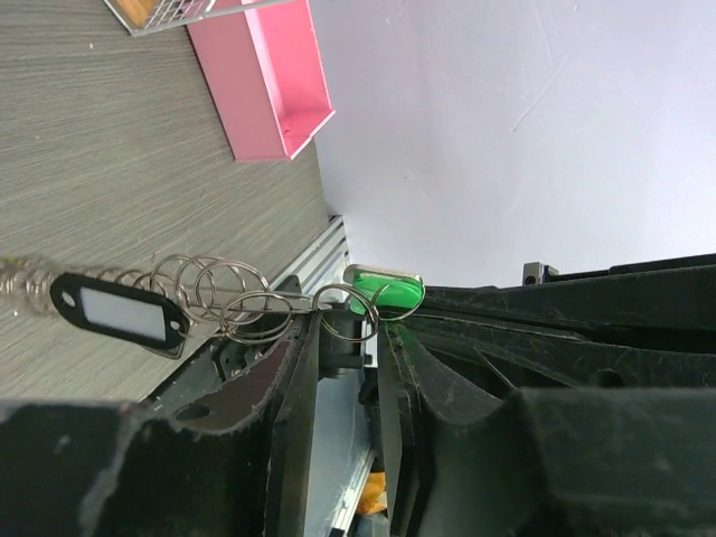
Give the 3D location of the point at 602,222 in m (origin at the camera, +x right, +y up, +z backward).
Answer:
(0.385, 0.077, -0.690)

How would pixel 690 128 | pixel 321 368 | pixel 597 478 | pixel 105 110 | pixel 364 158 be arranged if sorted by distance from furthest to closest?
pixel 364 158, pixel 690 128, pixel 321 368, pixel 105 110, pixel 597 478

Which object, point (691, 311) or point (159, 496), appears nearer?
point (159, 496)

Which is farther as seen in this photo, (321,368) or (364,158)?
(364,158)

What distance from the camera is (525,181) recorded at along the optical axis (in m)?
0.694

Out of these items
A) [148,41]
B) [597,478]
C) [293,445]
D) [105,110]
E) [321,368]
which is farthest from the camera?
[321,368]

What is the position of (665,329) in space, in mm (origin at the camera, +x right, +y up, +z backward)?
(99, -19, -141)

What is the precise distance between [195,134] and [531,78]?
46.6cm

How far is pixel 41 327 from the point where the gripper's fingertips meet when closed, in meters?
0.277

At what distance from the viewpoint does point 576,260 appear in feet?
2.413

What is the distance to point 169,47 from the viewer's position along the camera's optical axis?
416 mm

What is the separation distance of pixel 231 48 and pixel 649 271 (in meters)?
0.424

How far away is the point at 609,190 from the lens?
0.662 metres

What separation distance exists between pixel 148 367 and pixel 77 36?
0.278m

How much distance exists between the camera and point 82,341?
0.341 metres

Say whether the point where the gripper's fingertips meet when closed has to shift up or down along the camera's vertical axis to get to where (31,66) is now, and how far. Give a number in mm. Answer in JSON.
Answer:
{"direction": "up", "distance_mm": 159}

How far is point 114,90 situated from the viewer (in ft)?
1.187

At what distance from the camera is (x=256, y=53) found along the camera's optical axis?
426mm

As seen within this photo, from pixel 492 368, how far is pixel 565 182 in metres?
0.602

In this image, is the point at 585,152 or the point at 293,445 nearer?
the point at 293,445

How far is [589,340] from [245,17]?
41.1 cm

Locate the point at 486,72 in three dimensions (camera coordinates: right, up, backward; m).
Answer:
(0.184, 0.288, -0.632)

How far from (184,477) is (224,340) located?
48.7 cm

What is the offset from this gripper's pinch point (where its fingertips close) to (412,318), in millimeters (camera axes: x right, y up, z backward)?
(22, 2, -5)

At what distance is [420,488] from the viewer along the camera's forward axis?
6.5 centimetres

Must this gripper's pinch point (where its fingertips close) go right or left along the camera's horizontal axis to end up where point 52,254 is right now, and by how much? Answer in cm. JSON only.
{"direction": "left", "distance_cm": 22.0}

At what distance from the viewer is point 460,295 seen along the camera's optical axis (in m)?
0.156
